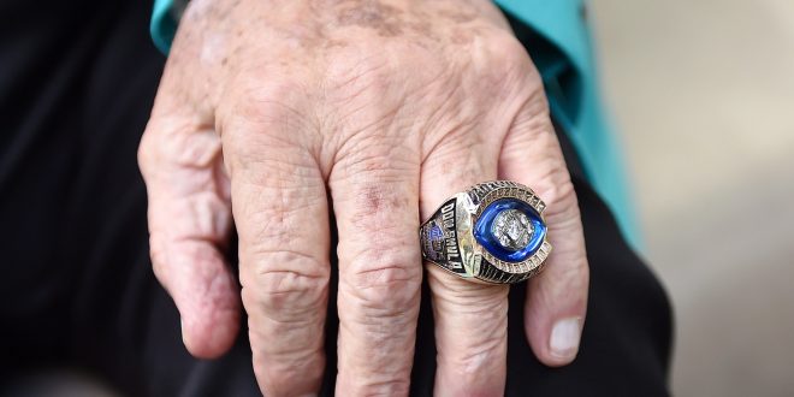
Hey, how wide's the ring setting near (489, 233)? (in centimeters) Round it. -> Somewhere near 3 cm.
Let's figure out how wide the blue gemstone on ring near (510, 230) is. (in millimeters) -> The blue gemstone on ring near (510, 230): about 16 mm.
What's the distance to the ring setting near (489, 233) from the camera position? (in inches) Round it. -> Depth: 10 in.
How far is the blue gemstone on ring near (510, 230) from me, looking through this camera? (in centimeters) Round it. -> Somewhere near 27 cm.
